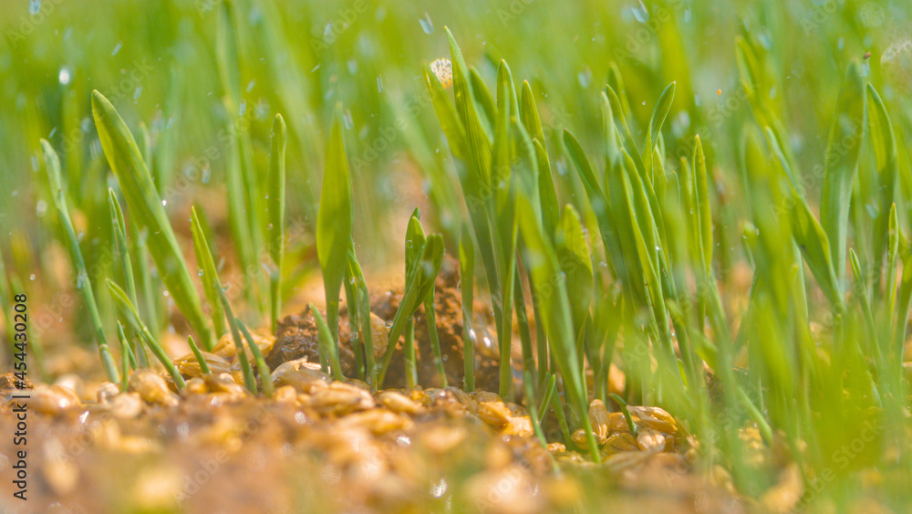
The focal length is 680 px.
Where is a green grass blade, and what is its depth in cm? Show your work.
Location: (555, 314)
Endpoints: (521, 197), (595, 460)
Size in pixels = sqrt((595 - 521)^2 + (460 - 197)^2) = 273 px
True size ≈ 4.0 cm
Distance from the camera = focal length * true size / size in pixels = 680 * 4.0 / 273 = 10.0 cm
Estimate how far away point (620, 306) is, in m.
0.119
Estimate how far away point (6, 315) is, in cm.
14.7
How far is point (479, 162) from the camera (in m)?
0.110
